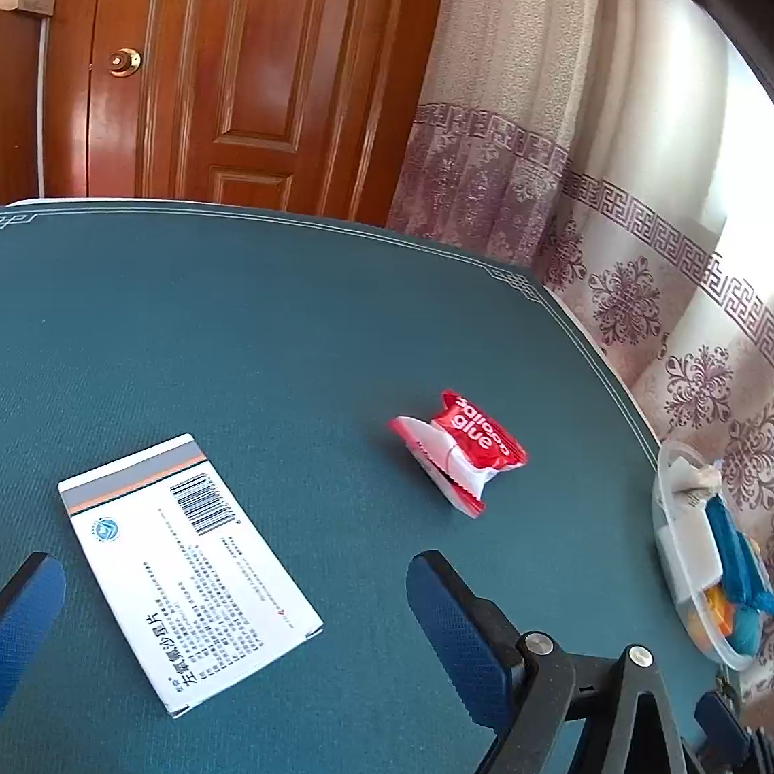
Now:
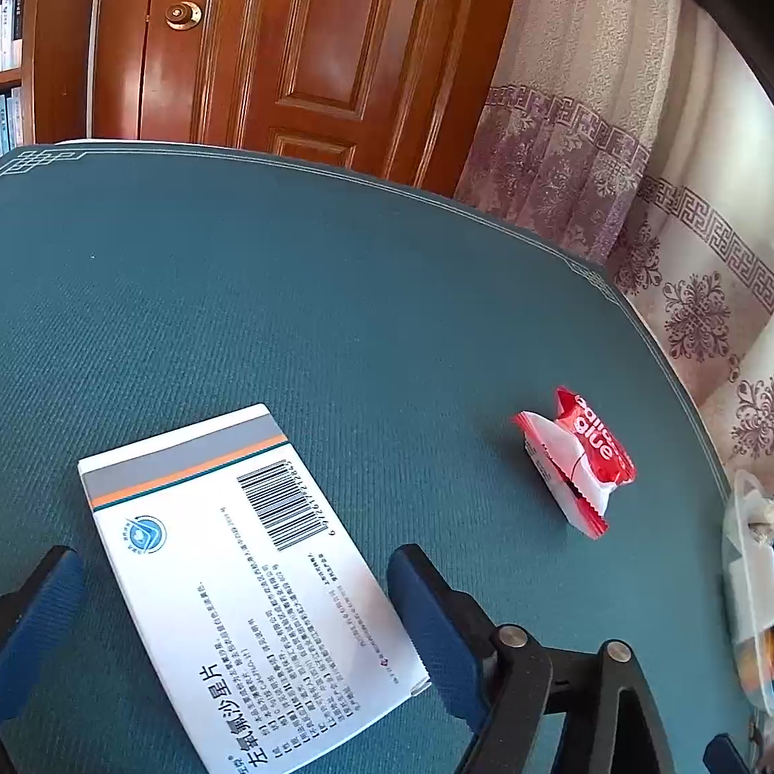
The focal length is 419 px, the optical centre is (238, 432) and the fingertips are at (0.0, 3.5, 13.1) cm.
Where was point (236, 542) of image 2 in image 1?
[169, 531]
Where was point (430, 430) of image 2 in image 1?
[321, 439]
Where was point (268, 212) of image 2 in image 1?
[189, 264]
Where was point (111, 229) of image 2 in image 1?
[59, 293]
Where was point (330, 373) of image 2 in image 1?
[241, 400]
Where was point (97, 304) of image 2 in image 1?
[54, 359]
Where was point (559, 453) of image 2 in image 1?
[433, 448]
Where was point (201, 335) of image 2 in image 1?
[139, 376]
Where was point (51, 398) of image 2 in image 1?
[26, 438]
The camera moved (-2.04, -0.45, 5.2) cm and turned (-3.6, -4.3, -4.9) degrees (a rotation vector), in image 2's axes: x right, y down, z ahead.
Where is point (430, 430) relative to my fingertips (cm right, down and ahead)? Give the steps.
Same point in image 1: (321, 439)
Lens distortion: too large to triangulate
Depth ≈ 16.8 cm
Right of the camera ≈ 8.3 cm
Down from the camera ≈ -0.1 cm
Offset = (right, down, depth) - fingertips = (8.3, -0.1, 16.8) - (0.0, 3.5, 13.1) = (8.3, -3.6, 3.7) cm
Between the fingers? no
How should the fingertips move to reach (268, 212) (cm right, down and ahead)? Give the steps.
Same point in image 1: (189, 264)
Lens distortion: too large to triangulate
Depth ≈ 27.5 cm
Right of the camera ≈ 2.2 cm
Down from the camera ≈ -16.0 cm
Offset = (right, down, depth) - fingertips = (2.2, -16.0, 27.5) - (0.0, 3.5, 13.1) = (2.2, -19.5, 14.4) cm
Between the fingers? no
